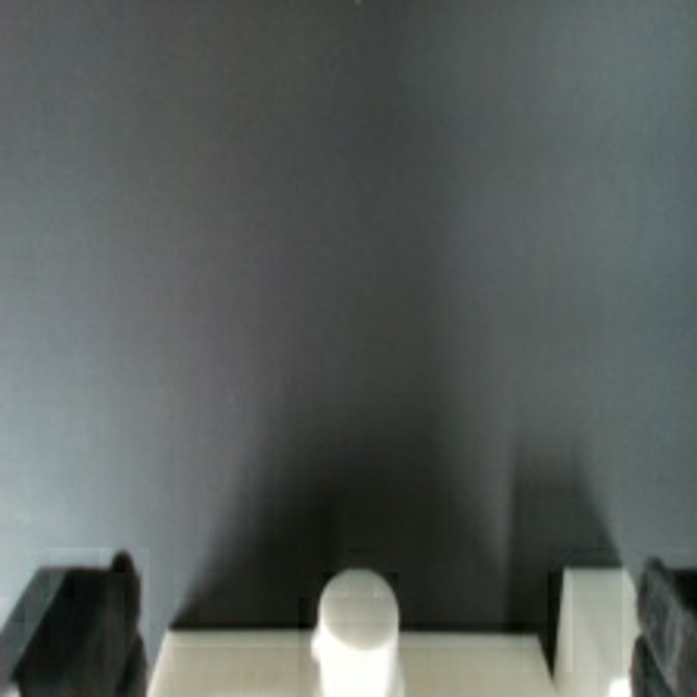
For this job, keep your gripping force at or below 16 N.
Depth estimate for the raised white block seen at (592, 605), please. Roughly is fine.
15 centimeters

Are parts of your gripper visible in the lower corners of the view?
Yes, on both sides.

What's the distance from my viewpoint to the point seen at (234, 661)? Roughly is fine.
15 centimeters

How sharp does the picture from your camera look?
Rather soft and blurry.

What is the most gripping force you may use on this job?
16 N.

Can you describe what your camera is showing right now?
A plain dark grey surface fills most of the view, with a white block and a rounded white peg at the bottom between two dark gripper fingers.

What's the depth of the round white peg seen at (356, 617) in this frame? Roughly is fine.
12 centimeters

